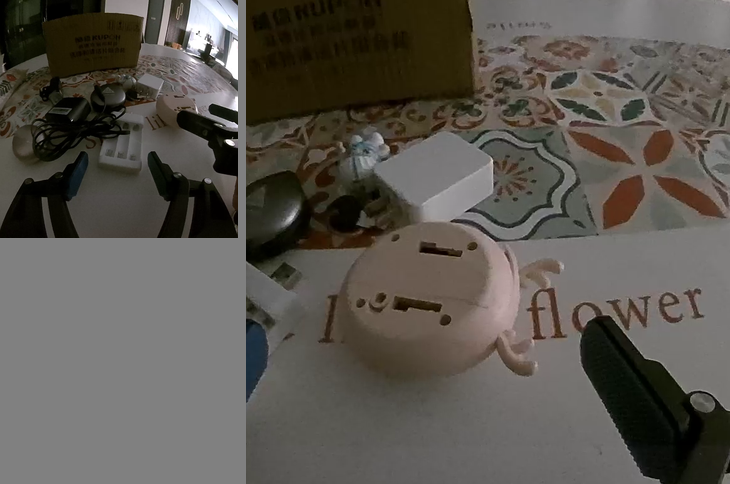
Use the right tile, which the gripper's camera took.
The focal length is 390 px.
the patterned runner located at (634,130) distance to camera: 257 mm
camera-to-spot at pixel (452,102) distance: 281 mm
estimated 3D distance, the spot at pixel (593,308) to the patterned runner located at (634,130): 152 mm
